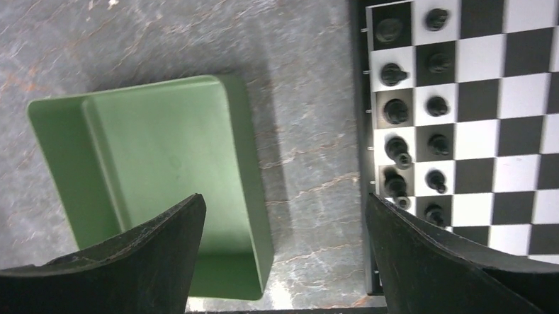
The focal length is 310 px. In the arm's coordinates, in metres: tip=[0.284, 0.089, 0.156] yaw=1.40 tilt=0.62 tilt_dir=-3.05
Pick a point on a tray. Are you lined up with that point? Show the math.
Tray: pixel (253, 172)
Where the gripper would land, going straight down: (314, 140)
Gap right in the image ≈ -0.053 m
Gap up in the image ≈ -0.025 m
Image right, in the arm's axes = (cos(yaw), sin(yaw)) = (cos(1.40), sin(1.40)) = (0.170, 0.985)
Image up, in the arm's axes = (-sin(yaw), cos(yaw)) = (-0.985, 0.170)
Move = gap right * image right + gap up * image up = -0.053 * (0.170, 0.985) + (-0.025) * (-0.985, 0.170) = (0.016, -0.056) m
Goal = tip + move = (0.284, 0.089) + (0.016, -0.056) = (0.300, 0.033) m
Length of the move = sqrt(0.016^2 + (-0.056)^2) = 0.058 m
Lined up (within 0.02 m)? 0.058 >= 0.02, so no
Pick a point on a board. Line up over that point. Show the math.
Board: pixel (527, 136)
Where the gripper would land, going straight down: (314, 140)
Gap right in the image ≈ 0.171 m
Gap up in the image ≈ 0.011 m
Image right, in the arm's axes = (cos(yaw), sin(yaw)) = (cos(1.40), sin(1.40)) = (0.170, 0.985)
Image up, in the arm's axes = (-sin(yaw), cos(yaw)) = (-0.985, 0.170)
Move = gap right * image right + gap up * image up = 0.171 * (0.170, 0.985) + 0.011 * (-0.985, 0.170) = (0.018, 0.170) m
Goal = tip + move = (0.284, 0.089) + (0.018, 0.170) = (0.302, 0.259) m
Length of the move = sqrt(0.018^2 + 0.170^2) = 0.171 m
Lined up before the move (within 0.02 m)? 0.171 >= 0.02, so no
